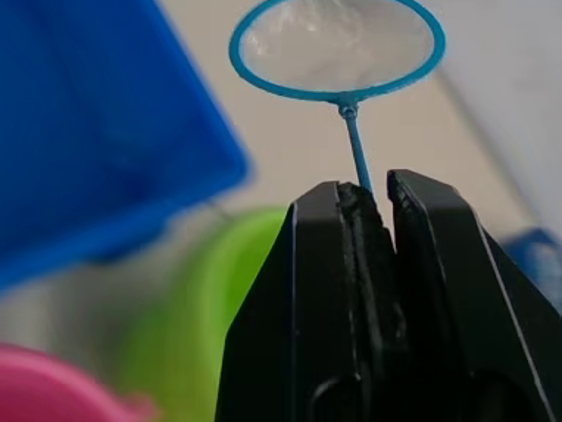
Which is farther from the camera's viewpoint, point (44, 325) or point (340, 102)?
point (44, 325)

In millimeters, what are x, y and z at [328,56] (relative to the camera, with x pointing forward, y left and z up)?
(193, -16, 53)

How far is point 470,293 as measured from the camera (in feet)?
0.203

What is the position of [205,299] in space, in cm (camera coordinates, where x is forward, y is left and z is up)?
(22.7, 2.9, -3.3)

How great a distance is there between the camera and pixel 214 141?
255mm

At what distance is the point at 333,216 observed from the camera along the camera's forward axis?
75 millimetres

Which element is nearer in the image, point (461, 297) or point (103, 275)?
point (461, 297)

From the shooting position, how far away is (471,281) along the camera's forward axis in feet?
0.207

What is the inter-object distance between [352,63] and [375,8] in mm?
32

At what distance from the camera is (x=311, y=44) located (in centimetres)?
19.7

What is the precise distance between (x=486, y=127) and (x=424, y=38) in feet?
1.617

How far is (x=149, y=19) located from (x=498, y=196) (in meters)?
0.480

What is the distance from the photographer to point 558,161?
24.73 inches

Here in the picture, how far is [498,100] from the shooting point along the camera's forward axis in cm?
63.6

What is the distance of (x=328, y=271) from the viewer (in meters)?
0.066

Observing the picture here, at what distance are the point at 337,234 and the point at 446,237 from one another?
0.52 inches

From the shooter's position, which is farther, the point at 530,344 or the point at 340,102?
the point at 340,102

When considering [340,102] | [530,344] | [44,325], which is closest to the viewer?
[530,344]

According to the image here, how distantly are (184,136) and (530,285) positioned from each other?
8.62 inches

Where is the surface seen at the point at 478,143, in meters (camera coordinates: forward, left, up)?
(0.651, -0.231, 0.079)

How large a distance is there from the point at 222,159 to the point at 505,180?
49.5cm

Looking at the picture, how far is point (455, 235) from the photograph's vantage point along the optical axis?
6.9 centimetres

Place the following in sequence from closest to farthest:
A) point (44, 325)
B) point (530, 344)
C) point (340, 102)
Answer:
point (530, 344), point (340, 102), point (44, 325)
